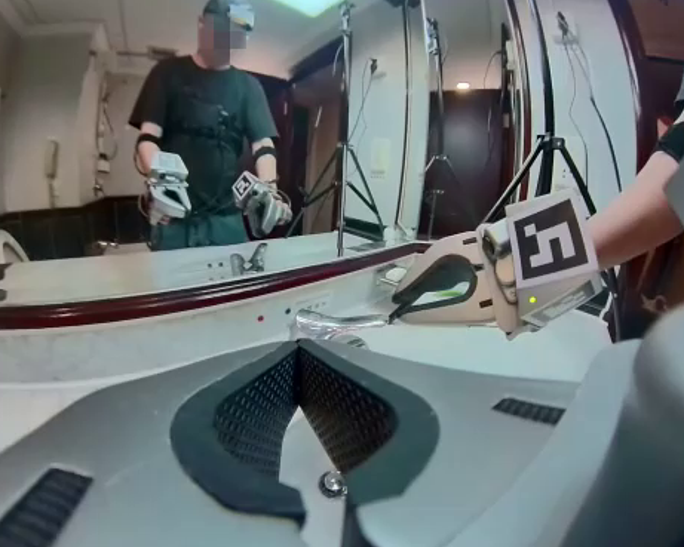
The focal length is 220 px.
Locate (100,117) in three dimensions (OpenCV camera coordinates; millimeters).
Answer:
(-1891, -1167, 835)

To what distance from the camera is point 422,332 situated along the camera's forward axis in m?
0.480

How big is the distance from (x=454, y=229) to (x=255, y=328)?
2.705 ft

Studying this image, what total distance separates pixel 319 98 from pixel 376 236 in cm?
126.1

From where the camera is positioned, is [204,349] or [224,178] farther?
[224,178]

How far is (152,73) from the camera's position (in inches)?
15.62

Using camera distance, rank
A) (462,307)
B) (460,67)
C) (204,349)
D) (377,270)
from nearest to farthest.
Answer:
(462,307)
(204,349)
(377,270)
(460,67)

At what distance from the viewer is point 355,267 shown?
1.583ft

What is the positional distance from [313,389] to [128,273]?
2.333 ft

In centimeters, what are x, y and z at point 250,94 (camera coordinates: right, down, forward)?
(-33.5, -69.1, 63.6)

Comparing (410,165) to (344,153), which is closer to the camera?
(344,153)

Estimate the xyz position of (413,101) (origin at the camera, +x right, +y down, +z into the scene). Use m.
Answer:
(0.342, -0.714, 0.786)

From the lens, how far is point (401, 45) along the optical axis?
72.0 cm

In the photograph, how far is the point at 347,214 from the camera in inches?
46.49

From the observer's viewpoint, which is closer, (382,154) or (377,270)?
(377,270)

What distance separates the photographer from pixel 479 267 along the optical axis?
0.215 meters

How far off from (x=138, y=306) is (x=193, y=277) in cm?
36.0

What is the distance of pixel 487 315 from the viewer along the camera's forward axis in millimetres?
195

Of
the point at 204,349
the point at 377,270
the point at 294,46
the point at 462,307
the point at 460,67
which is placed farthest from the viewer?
the point at 294,46

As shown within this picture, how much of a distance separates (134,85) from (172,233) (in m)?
1.764

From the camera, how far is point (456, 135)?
2.468 feet

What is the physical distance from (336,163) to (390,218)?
37.0 centimetres

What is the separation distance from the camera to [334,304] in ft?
1.576
